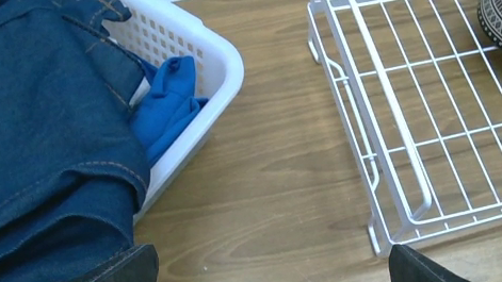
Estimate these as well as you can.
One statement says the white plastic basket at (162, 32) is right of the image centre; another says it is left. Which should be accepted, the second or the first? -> The second
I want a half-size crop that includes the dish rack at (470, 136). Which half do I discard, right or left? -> Left
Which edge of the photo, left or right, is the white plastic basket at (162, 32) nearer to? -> Left
